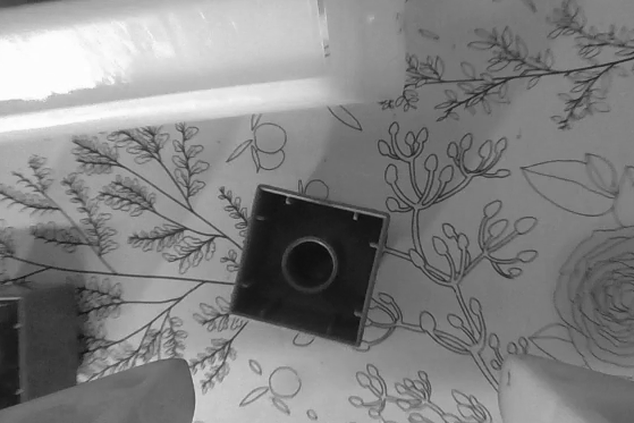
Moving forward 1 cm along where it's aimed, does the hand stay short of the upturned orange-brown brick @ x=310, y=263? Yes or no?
Yes

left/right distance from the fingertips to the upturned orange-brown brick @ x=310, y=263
Left 0.9 cm

